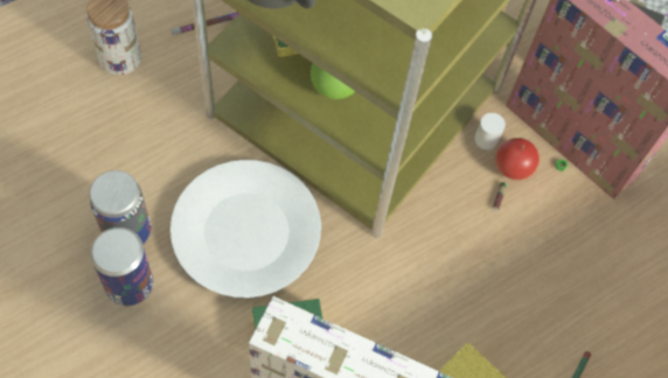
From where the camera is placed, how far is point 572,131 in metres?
1.383

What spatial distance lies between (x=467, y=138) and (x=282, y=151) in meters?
0.281

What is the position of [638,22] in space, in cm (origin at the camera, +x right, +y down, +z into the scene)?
(37.8, -20.7, 120.1)

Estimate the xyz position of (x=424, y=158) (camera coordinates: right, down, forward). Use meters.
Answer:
(0.132, -0.045, 1.409)

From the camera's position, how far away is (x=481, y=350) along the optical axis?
130.3cm

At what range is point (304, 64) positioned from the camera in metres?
1.283

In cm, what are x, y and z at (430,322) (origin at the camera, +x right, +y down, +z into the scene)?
(13.1, 18.2, 131.6)

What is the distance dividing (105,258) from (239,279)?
19.8cm

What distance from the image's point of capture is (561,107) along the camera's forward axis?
1.368 metres

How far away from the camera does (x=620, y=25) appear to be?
1.198 metres

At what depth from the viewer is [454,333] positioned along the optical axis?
1.312m

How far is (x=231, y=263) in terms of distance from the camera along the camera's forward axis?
1334 millimetres

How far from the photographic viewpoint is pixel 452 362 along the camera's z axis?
4.134 ft

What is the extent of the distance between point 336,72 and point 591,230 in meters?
0.506

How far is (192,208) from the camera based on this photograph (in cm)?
135.7
